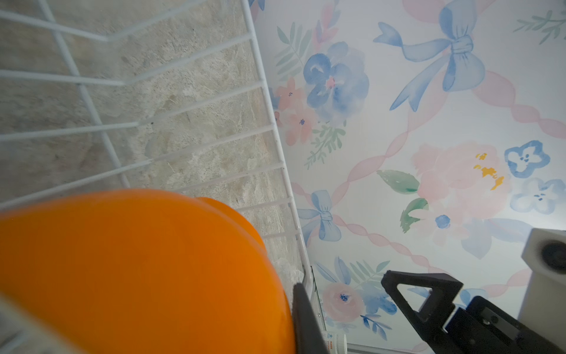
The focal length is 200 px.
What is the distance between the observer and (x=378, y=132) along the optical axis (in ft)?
1.44

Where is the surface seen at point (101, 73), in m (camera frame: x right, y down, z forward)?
(-0.130, -0.074, 0.145)

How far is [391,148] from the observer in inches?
17.28

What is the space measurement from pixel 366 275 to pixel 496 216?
30.5cm

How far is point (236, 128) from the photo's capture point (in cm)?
30.3

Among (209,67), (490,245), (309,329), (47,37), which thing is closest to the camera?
(309,329)

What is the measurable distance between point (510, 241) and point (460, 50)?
377 mm

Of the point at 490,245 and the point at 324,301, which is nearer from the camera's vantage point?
the point at 490,245

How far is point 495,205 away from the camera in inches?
15.97

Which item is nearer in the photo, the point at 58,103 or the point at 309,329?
the point at 309,329

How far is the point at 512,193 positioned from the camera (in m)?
0.39

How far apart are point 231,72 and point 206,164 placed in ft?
0.53

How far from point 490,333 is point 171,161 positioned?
32.4 centimetres

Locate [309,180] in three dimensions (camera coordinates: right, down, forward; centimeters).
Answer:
(8.3, -0.3, 52.2)

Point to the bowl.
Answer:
(138, 269)

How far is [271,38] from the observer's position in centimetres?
45.4

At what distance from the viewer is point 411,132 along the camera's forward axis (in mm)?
418

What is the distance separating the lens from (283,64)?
46.3cm
